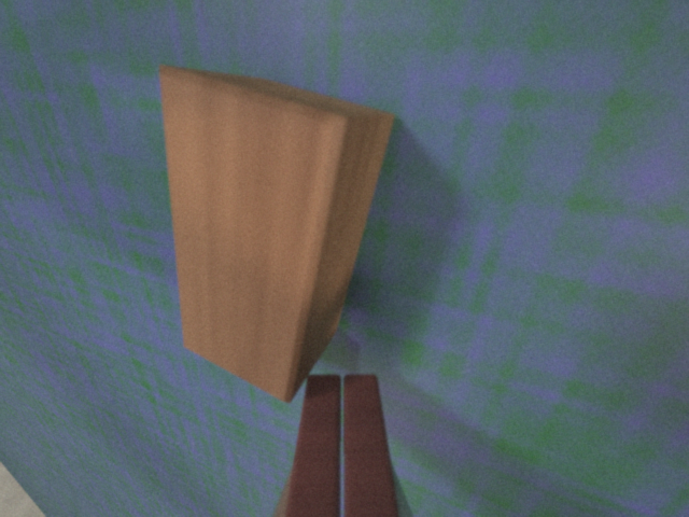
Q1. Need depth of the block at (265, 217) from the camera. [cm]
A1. 5.0 centimetres.

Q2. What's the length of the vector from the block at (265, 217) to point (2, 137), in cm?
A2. 14.7 centimetres.

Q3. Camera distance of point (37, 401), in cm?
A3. 26.9 centimetres.

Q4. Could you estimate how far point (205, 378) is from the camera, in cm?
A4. 13.9 centimetres.

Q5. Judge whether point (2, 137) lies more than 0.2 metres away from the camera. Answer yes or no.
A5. No.

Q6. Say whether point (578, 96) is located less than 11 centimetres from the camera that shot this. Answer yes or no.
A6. Yes.

